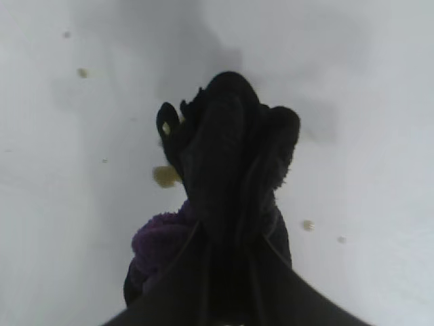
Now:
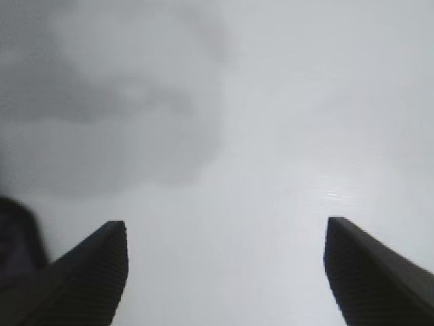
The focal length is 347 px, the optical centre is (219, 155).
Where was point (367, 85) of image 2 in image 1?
out of view
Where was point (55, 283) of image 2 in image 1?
on the gripper
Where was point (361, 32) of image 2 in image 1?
out of view
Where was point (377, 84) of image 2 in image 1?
out of view
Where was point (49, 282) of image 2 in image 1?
on the gripper
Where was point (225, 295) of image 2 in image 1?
out of view
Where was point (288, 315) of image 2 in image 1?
out of view
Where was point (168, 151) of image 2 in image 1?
out of view
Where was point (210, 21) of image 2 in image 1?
out of view
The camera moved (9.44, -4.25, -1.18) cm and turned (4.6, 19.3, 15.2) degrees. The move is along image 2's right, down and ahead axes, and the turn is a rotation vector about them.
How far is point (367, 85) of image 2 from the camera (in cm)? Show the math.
Same point in image 1: out of view, so can't triangulate
Depth: about 26.2 cm
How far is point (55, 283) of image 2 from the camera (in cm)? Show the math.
Same point in image 1: it moves with the camera, so can't triangulate
Depth: about 8.0 cm
